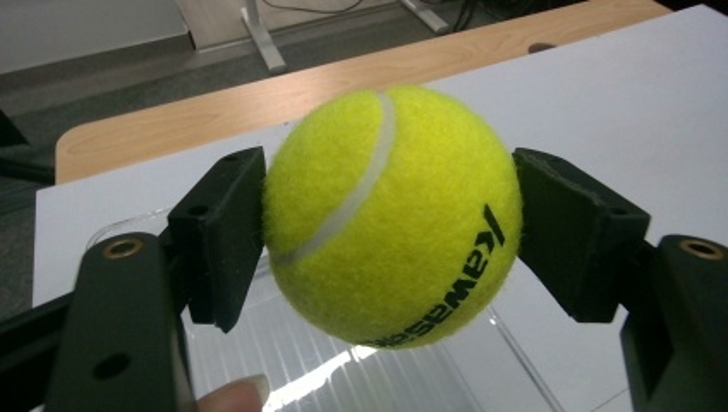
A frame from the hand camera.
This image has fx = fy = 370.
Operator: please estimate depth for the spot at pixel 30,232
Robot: 104.6 cm
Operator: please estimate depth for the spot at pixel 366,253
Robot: 8.0 cm
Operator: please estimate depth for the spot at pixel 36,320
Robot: 6.5 cm
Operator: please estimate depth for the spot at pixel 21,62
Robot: 140.2 cm
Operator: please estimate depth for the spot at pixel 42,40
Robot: 138.2 cm
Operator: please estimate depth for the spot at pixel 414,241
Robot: 7.8 cm
